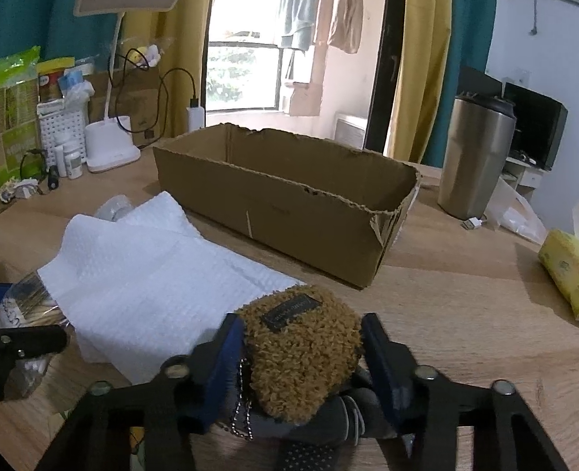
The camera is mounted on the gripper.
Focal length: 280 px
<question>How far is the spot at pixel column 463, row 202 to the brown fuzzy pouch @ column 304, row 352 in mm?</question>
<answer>Approximately 312mm</answer>
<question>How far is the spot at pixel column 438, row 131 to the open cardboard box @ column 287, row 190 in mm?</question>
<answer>Approximately 1013mm</answer>
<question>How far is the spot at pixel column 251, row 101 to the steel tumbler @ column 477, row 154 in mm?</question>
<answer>Approximately 2361mm</answer>
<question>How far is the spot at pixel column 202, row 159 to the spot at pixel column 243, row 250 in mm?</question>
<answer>Approximately 87mm</answer>
